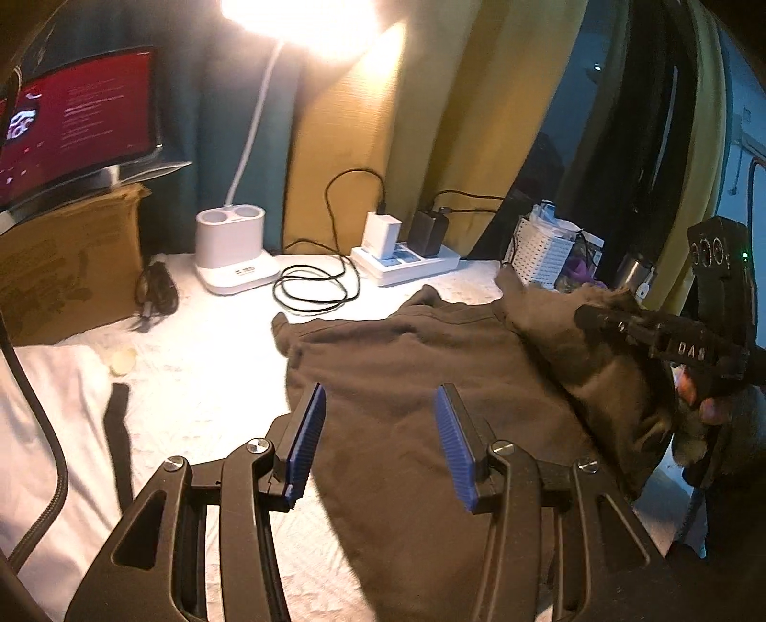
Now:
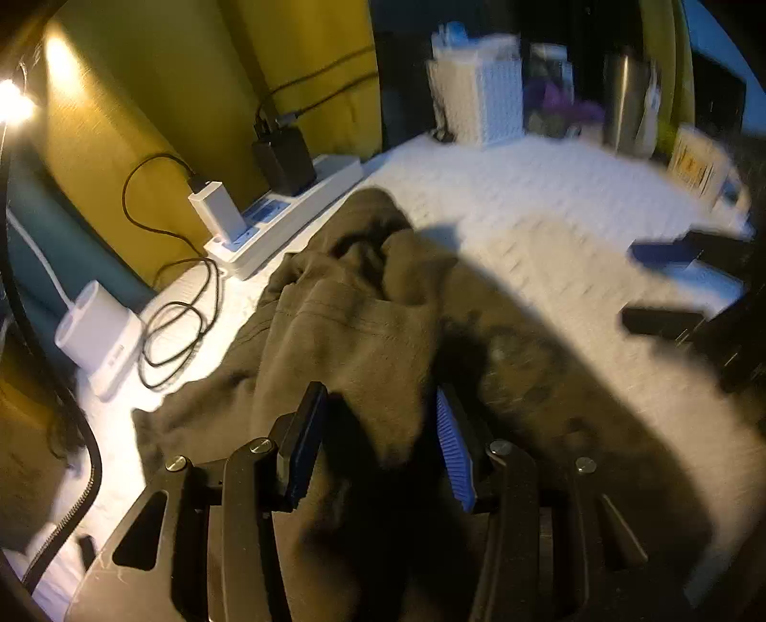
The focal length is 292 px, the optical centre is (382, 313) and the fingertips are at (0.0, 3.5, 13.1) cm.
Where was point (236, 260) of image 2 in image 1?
[385, 271]
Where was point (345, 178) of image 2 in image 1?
[449, 263]
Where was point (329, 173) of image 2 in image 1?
[444, 255]
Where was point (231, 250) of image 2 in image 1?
[381, 264]
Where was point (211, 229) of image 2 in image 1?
[368, 242]
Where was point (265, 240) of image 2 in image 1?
[402, 271]
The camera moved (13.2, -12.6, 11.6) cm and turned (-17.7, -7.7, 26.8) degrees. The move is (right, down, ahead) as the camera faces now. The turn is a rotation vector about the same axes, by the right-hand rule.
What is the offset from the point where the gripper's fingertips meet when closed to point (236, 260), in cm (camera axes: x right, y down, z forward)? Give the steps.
In image 1: (385, 271)
Lens distortion: too large to triangulate
Depth ~ 23.6 cm
Right of the camera ~ -13.2 cm
Down from the camera ~ -4.7 cm
From the fingertips = (right, down, depth) - fingertips = (-13.2, -4.7, 23.6) - (0.0, 3.5, 13.1) = (-13.2, -8.2, 10.5) cm
Between the fingers? no
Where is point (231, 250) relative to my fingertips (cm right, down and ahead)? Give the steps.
In image 1: (381, 264)
Lens distortion: too large to triangulate
Depth ~ 24.1 cm
Right of the camera ~ -14.0 cm
Down from the camera ~ -5.8 cm
From the fingertips = (right, down, depth) - fingertips = (-14.0, -5.8, 24.1) - (0.0, 3.5, 13.1) = (-14.0, -9.3, 11.0) cm
Between the fingers? no
